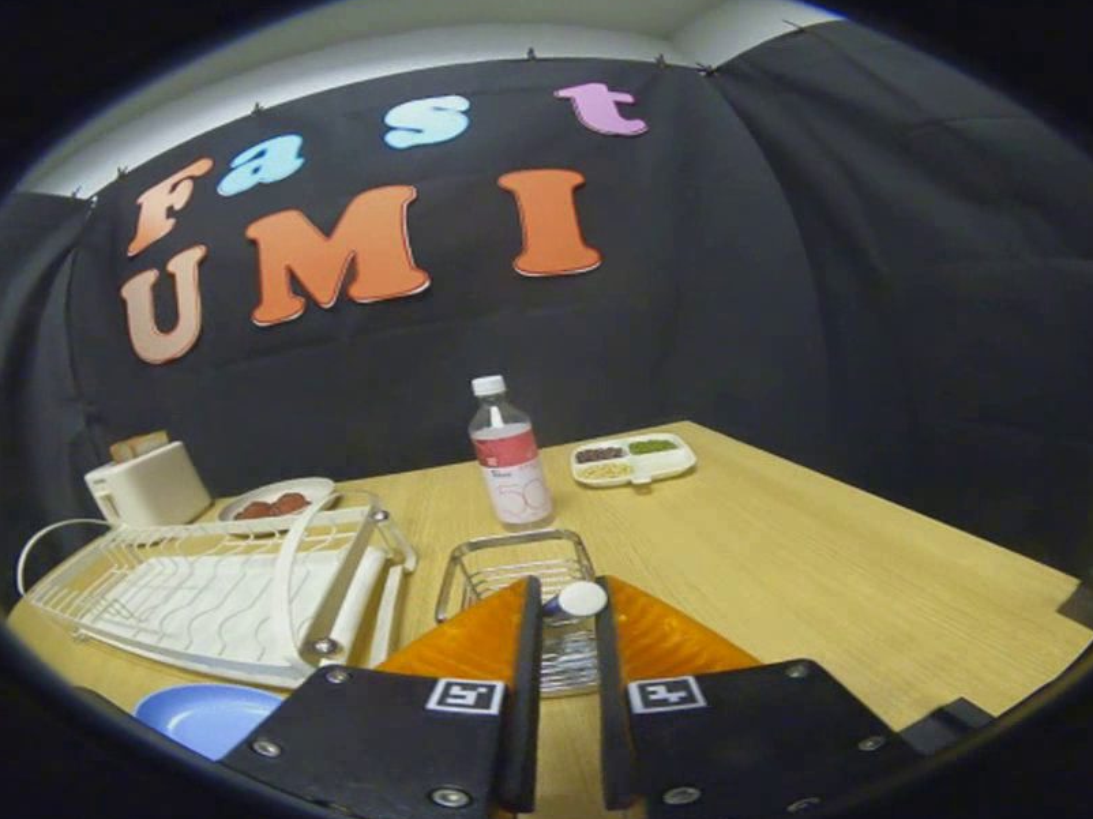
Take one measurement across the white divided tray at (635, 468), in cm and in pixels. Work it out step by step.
True size ≈ 16.4 cm
Edges: (571, 469), (692, 451)
Apparent size = sqrt((692 - 571)^2 + (469 - 451)^2) = 122 px
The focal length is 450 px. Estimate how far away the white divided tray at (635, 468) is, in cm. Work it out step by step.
Depth = focal length * true size / apparent size = 450 * 16.4 / 122 = 60.5 cm
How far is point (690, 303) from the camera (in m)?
0.78
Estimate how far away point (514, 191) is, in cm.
69.4
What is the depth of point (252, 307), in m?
0.67
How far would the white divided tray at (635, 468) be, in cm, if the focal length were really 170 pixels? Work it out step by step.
Depth = focal length * true size / apparent size = 170 * 16.4 / 122 = 22.9 cm
